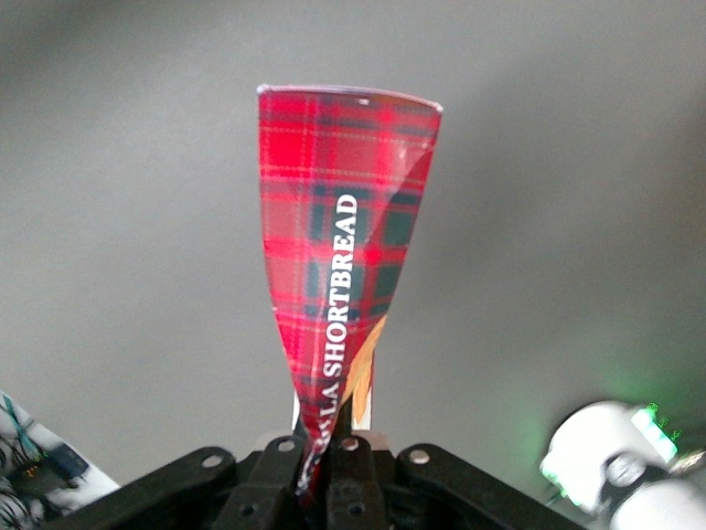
The distance between the lens and the box at (343, 242) is 11 cm.
The z-distance from the camera to pixel (116, 173) is 51 cm.
Pixel (149, 168) is at a depth of 51 cm.
Along the camera's viewing axis, pixel (267, 104) is 10 cm out.
Comparing how far pixel (554, 360) and pixel (461, 465) are from the camera, the nearer is pixel (461, 465).
Relative to the camera, pixel (284, 30) sits at a depth of 47 cm.
The z-distance from the camera to pixel (223, 409) is 64 cm.
The distance from the box at (343, 242) to pixel (554, 360) is 65 cm.
